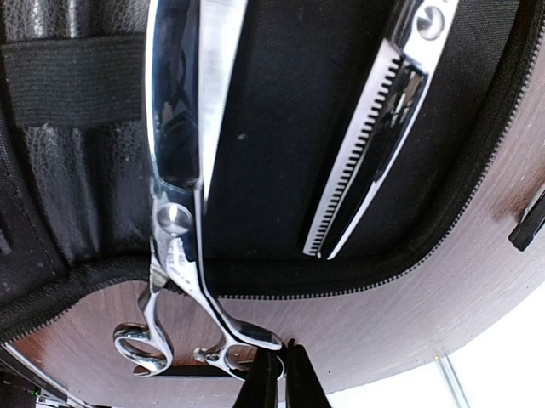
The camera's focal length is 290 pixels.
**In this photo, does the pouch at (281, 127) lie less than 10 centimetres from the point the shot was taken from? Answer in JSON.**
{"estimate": true}

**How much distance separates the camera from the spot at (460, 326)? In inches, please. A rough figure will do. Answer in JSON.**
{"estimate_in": 12}

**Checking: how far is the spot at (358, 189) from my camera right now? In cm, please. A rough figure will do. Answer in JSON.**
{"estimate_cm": 8}

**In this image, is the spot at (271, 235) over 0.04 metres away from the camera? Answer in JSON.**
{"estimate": true}

